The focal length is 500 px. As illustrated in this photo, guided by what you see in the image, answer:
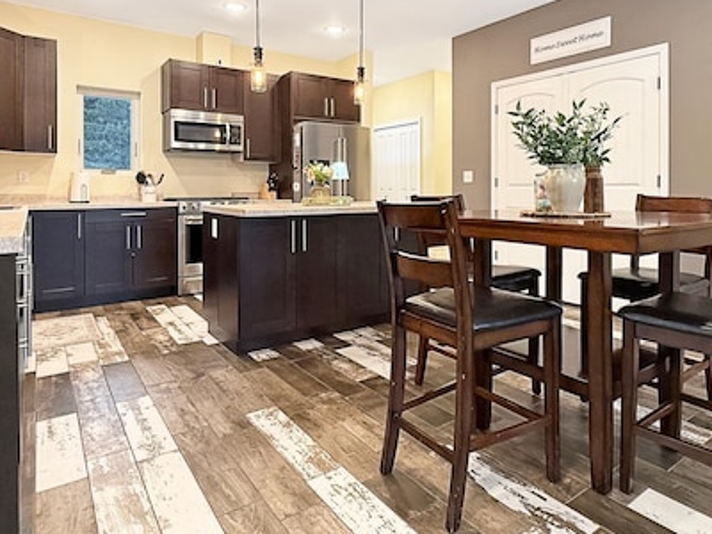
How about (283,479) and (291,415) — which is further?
(291,415)

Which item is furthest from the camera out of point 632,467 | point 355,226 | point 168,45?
point 168,45

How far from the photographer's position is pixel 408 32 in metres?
5.24

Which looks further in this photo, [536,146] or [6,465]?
[536,146]

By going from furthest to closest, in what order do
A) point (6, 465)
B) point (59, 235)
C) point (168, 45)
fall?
point (168, 45) > point (59, 235) > point (6, 465)

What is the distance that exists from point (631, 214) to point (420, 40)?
4.04 m

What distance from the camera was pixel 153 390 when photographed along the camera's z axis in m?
2.65

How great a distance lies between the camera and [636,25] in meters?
3.74

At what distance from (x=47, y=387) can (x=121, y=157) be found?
3.14m

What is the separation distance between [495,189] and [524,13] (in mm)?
1701

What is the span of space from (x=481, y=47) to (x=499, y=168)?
129 centimetres

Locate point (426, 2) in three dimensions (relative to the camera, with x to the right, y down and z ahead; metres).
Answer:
(0.65, -2.44, 4.36)

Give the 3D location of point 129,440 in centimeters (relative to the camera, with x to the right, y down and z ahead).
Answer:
(-93, 70, 214)

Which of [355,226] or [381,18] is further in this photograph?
[381,18]

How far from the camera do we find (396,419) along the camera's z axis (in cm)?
181

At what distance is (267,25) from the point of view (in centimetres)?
500

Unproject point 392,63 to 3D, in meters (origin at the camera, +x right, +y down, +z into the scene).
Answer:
(0.51, -2.81, 6.60)

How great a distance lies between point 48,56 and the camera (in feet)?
14.4

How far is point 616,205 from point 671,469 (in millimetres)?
2793

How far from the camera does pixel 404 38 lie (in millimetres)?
5422

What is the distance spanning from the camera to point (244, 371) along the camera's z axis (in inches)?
115

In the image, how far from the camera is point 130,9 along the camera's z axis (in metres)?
4.58

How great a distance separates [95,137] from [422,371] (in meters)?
4.26
